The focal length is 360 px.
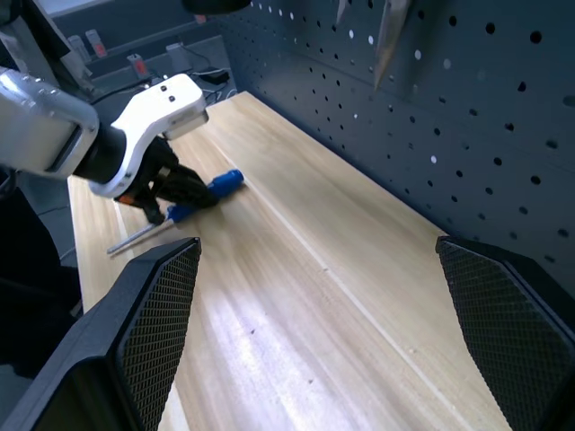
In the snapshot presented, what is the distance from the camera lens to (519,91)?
19.8cm

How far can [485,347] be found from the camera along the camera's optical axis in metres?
0.08

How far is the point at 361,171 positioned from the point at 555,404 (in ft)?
1.15

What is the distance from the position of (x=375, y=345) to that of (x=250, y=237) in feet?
0.53

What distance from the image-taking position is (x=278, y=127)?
0.50m

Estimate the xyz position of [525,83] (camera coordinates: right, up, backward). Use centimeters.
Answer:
(13.4, 7.4, -19.3)

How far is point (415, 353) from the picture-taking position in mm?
249

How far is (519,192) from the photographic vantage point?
0.759 feet

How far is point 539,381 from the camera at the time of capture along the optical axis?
0.207 feet

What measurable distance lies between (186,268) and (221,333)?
0.21m

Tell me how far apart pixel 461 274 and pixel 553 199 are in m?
0.17

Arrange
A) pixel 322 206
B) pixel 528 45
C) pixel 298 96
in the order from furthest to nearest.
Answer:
pixel 298 96
pixel 322 206
pixel 528 45

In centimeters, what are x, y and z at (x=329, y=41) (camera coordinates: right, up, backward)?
(4.3, 16.8, -33.6)

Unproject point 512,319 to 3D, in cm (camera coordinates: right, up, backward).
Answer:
(4.6, -2.1, -7.0)

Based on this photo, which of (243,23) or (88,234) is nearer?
(88,234)

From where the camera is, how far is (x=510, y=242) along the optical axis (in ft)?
0.84

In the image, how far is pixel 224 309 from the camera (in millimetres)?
303

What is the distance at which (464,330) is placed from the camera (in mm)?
90

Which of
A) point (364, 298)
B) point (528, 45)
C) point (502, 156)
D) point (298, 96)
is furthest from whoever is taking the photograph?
point (298, 96)

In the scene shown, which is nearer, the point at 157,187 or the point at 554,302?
the point at 554,302

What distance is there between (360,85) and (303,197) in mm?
127

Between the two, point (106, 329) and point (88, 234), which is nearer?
point (106, 329)

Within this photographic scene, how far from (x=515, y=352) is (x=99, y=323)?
0.261ft
